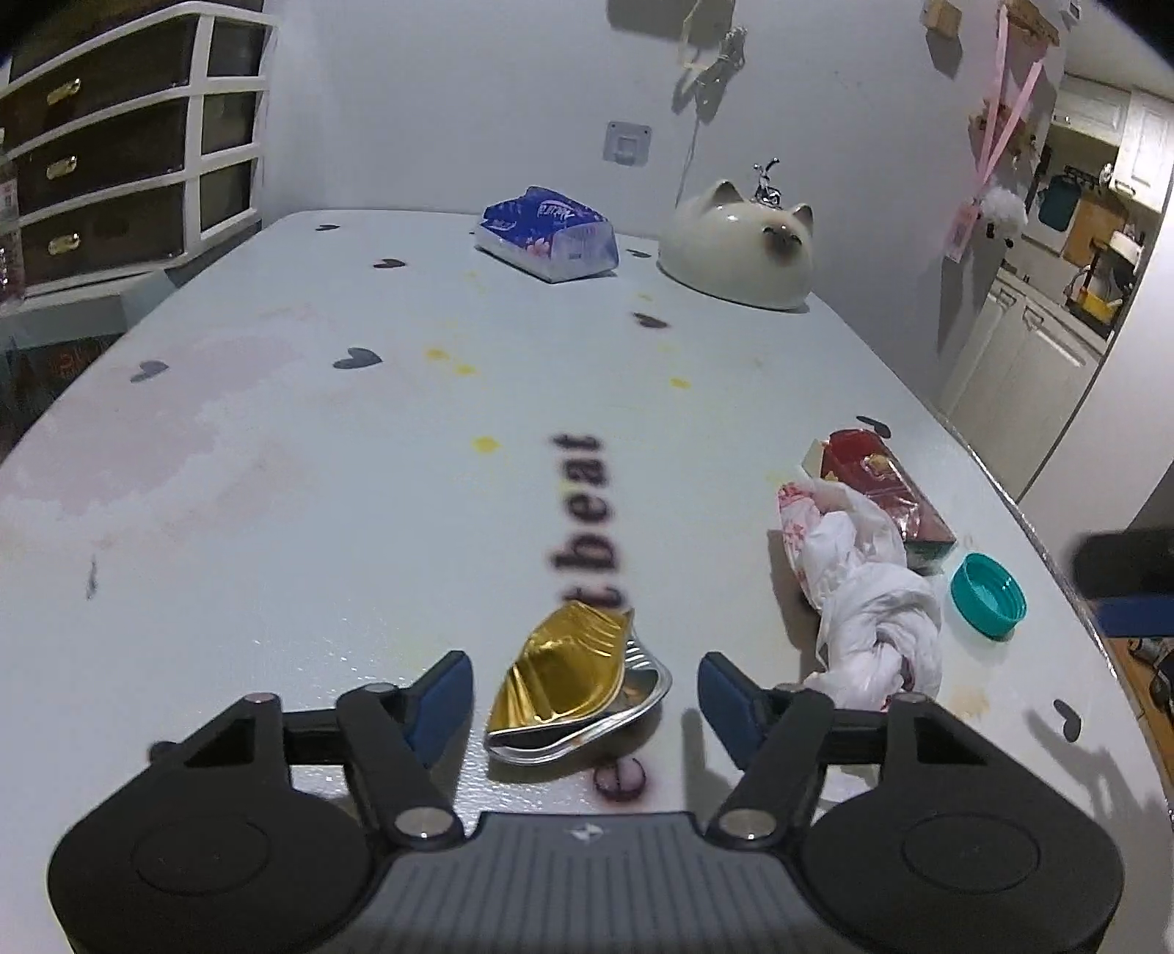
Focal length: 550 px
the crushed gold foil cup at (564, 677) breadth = 31 mm
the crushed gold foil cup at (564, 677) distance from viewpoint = 151 mm
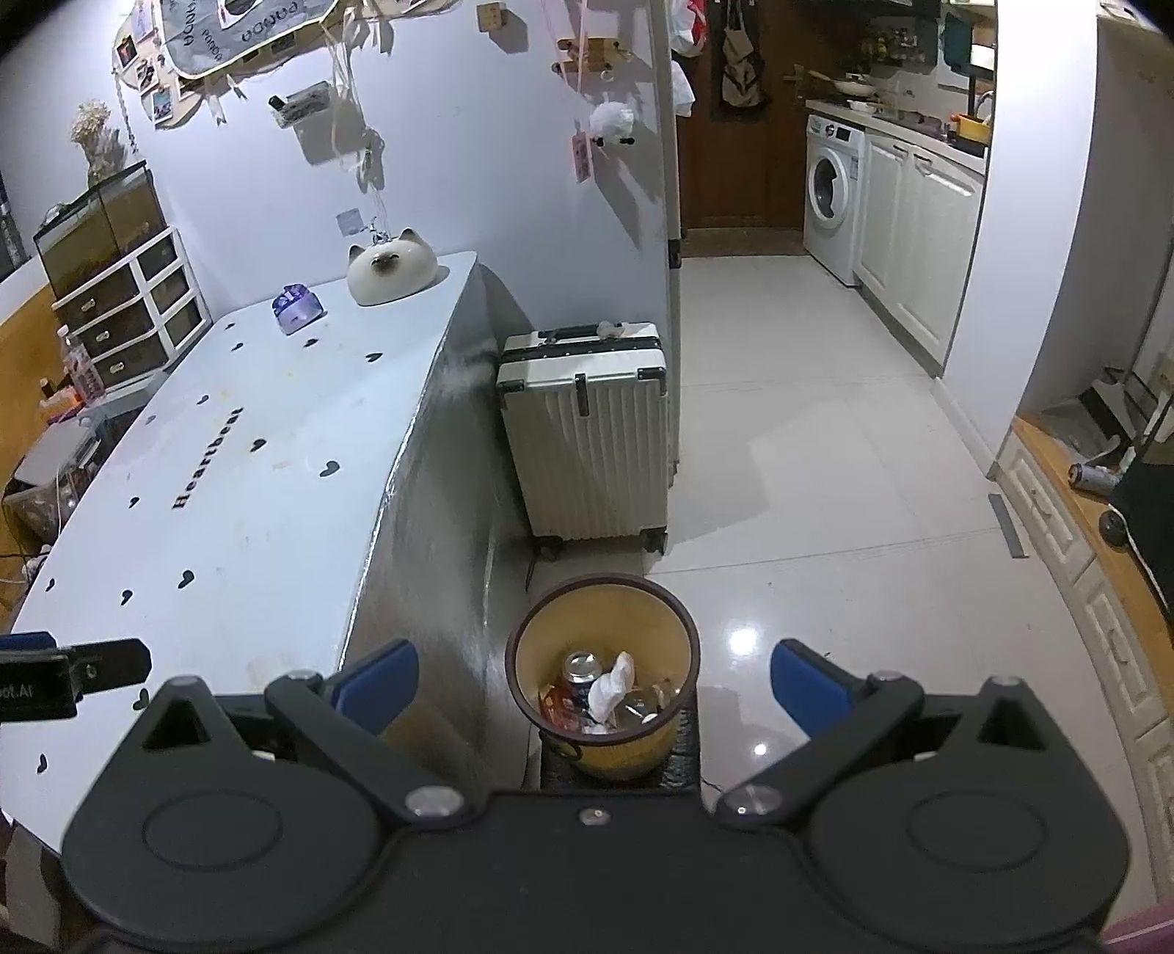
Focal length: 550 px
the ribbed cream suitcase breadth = 334 mm
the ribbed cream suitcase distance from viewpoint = 1078 mm
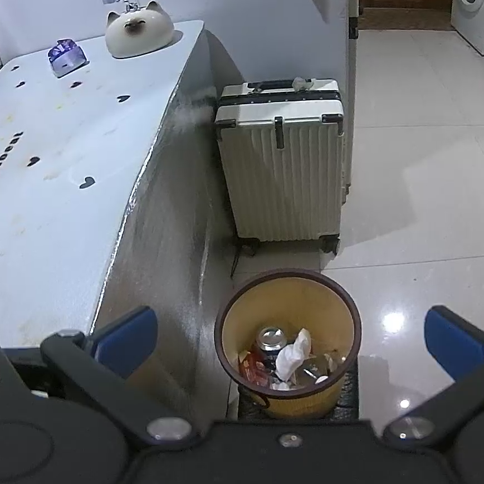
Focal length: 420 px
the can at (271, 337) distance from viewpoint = 789 mm
